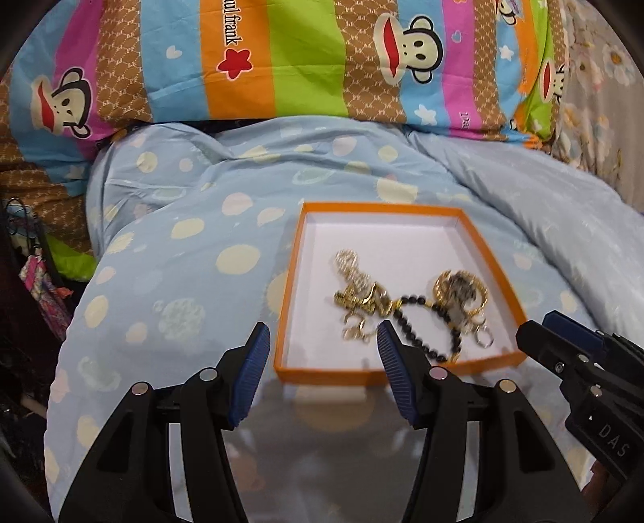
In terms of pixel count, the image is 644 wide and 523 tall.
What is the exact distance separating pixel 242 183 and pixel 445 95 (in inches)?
21.78

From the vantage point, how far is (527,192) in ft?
1.065

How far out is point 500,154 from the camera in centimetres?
48.1

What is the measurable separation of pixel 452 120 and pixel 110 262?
2.547ft

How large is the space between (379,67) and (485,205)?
355mm

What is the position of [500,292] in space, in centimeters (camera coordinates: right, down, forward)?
(17.6, 3.0, 19.6)

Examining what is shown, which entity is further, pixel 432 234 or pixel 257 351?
pixel 432 234

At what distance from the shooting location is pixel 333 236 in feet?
0.932

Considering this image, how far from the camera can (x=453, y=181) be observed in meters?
0.398

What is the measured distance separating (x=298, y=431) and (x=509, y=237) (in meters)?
0.348

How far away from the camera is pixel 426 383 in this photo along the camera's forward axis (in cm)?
7.2

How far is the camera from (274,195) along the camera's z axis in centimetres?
35.2

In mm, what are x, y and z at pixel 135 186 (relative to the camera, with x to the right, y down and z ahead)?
(-372, -149, 373)

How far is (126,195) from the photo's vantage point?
37.0cm

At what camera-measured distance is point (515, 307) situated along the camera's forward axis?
0.561ft

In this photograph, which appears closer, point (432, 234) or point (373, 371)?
point (373, 371)

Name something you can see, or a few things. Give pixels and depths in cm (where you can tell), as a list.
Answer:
- orange box (362,376): 14.4 cm
- black bead bracelet (416,342)
- striped monkey-print pillow (305,60): 36.9 cm
- blurred small gold ring (356,328)
- gold bangle (484,295)
